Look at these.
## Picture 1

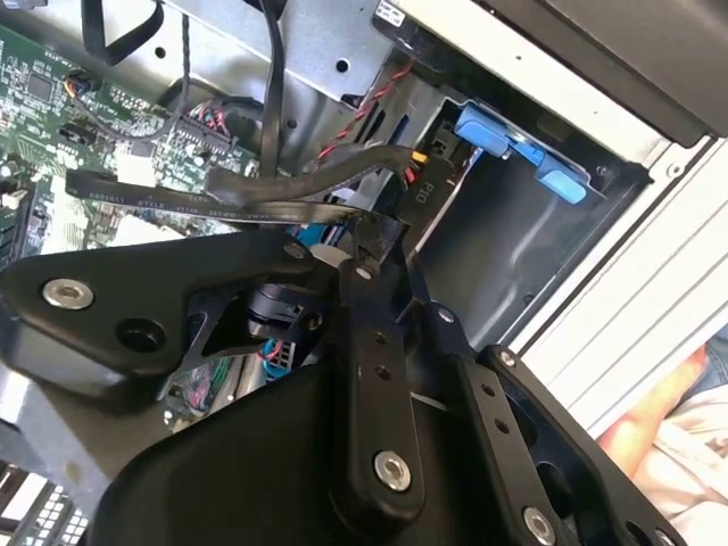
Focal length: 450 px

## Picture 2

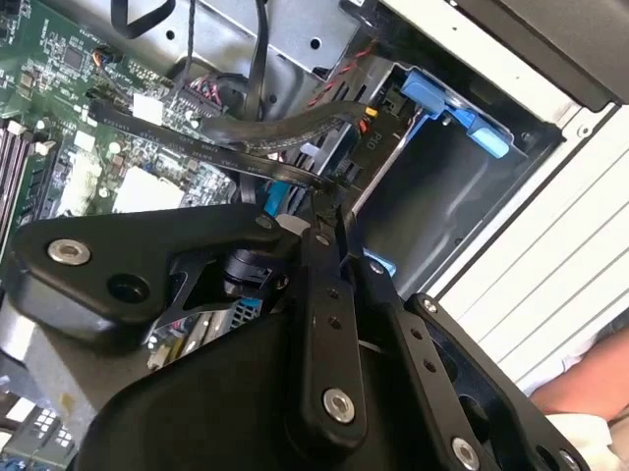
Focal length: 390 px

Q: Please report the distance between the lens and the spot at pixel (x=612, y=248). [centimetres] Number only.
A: 35.6
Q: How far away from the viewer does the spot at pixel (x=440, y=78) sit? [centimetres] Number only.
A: 14.8
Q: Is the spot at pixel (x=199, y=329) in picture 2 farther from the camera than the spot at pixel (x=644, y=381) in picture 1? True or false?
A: False
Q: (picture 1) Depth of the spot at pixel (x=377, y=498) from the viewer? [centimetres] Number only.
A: 5.9
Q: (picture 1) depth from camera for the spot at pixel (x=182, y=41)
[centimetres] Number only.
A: 22.7
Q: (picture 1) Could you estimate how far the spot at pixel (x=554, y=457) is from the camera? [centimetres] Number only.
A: 9.5
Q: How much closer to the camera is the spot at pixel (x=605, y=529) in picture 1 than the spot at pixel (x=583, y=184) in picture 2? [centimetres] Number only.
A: 25.0
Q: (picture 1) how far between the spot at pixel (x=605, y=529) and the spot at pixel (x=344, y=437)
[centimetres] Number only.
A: 5.0
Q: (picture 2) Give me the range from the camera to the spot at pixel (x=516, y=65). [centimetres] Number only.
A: 12.9
